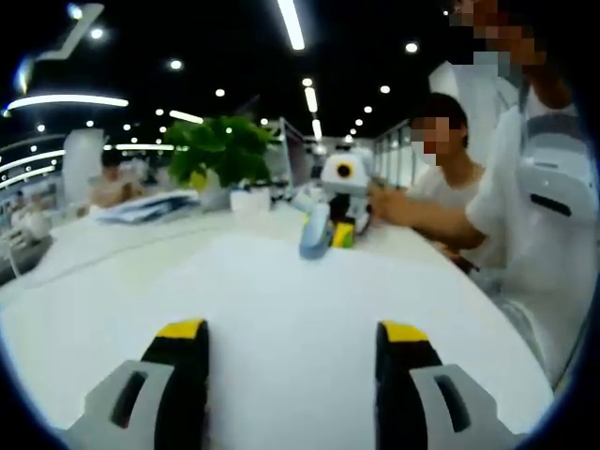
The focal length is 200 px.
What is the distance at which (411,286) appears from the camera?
0.17 metres

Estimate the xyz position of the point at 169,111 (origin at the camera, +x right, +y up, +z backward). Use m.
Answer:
(-3.261, 3.050, -3.526)

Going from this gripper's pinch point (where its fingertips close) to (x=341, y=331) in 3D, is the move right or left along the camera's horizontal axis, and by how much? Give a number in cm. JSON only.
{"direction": "right", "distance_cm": 3.1}

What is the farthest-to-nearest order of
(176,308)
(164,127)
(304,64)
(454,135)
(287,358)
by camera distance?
(164,127) > (304,64) > (454,135) > (176,308) > (287,358)

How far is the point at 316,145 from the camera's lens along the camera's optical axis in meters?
5.86

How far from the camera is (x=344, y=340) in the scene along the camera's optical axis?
11.2cm

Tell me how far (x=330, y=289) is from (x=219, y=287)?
0.10 m

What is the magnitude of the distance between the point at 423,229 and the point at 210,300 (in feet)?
1.33

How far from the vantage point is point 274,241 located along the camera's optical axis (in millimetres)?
286

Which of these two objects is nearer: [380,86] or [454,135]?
[454,135]

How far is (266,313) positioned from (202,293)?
0.06 metres

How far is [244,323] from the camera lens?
0.12 metres

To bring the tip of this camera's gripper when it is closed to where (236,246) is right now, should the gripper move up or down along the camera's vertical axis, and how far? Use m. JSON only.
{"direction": "up", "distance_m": 0.032}

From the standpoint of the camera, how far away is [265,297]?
0.16 meters

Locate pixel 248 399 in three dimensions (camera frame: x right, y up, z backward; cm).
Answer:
(-2.4, -8.1, -6.9)

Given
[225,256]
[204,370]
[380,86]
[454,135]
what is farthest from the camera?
[380,86]

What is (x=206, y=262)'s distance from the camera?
21.4 centimetres

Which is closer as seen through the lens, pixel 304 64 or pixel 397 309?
pixel 397 309

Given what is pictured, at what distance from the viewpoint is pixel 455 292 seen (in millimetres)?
149

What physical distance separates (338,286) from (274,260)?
8.5 cm

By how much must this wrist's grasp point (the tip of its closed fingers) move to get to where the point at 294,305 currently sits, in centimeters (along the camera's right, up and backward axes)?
(-0.1, -0.6, -2.5)

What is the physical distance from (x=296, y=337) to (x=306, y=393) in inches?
1.65

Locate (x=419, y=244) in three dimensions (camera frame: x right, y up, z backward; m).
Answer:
(0.195, -0.019, -0.283)

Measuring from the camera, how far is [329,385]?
80 millimetres

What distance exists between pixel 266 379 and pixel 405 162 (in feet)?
16.95

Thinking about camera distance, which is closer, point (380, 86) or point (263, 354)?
point (263, 354)

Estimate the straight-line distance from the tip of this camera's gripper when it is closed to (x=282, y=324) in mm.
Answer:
16
